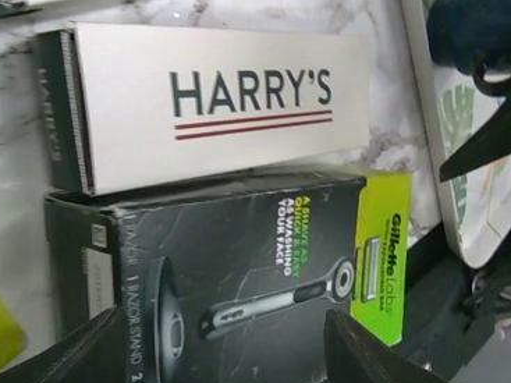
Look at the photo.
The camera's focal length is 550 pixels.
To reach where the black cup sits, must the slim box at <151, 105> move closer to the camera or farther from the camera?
Farther.
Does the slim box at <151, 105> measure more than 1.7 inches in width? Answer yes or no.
Yes.
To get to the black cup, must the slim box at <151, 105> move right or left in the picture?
Right.
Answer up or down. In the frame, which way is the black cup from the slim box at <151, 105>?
Up.
